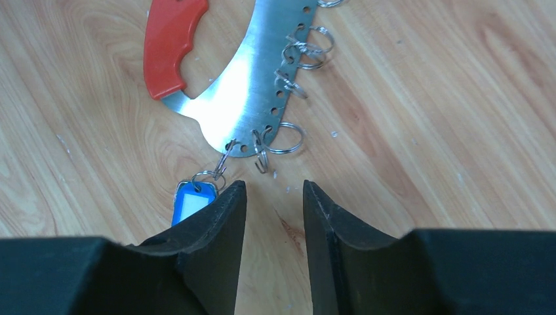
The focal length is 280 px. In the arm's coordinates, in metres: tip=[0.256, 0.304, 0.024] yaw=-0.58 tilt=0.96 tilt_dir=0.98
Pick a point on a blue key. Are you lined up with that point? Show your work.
Blue key: pixel (191, 200)
Spot straight below the gripper: (264, 189)
Offset right in the picture ≈ -0.040 m
Offset up in the picture ≈ -0.006 m
Picture right, in the arm's axes = (cos(yaw), sin(yaw)) = (cos(-0.58), sin(-0.58)) = (0.836, -0.548)
Picture up, in the arm's axes = (-sin(yaw), cos(yaw)) = (0.548, 0.836)
Move = offset right · picture right + offset up · picture up = -0.040 · (0.836, -0.548) + (-0.006) · (0.548, 0.836) = (-0.037, 0.017) m
New position = tip + move = (0.256, 0.304) + (-0.037, 0.017) = (0.219, 0.321) m
Distance to move = √((-0.037)² + 0.017²) = 0.041 m
Lined up (within 0.02 m)? 0.041 ≥ 0.02, so no
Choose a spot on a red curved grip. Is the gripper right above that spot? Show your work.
Red curved grip: pixel (174, 14)
Spot straight below the gripper: (264, 189)
Offset right in the picture ≈ -0.051 m
Offset up in the picture ≈ 0.098 m
Picture right, in the arm's axes = (cos(yaw), sin(yaw)) = (cos(-0.58), sin(-0.58)) = (0.836, -0.548)
Picture up, in the arm's axes = (-sin(yaw), cos(yaw)) = (0.548, 0.836)
Move = offset right · picture right + offset up · picture up = -0.051 · (0.836, -0.548) + 0.098 · (0.548, 0.836) = (0.011, 0.110) m
New position = tip + move = (0.256, 0.304) + (0.011, 0.110) = (0.267, 0.414) m
Distance to move = √(0.011² + 0.110²) = 0.111 m
Lined up (within 0.02 m)? 0.111 ≥ 0.02, so no
